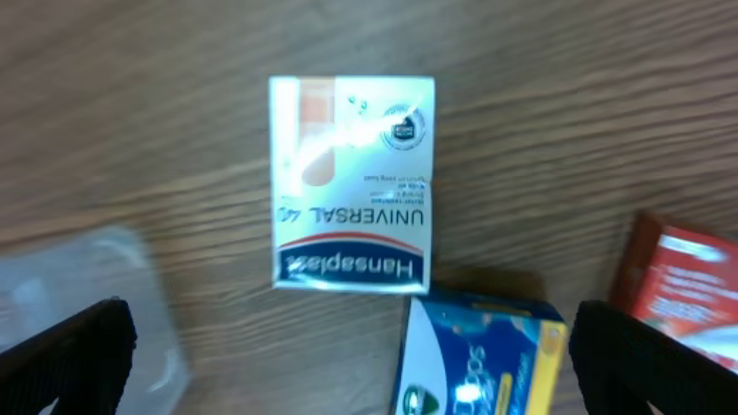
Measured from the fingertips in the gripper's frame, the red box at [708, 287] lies 18.0 cm right, 8.2 cm down and 10.9 cm forward.
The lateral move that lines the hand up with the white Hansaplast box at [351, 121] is 0.2 cm right.
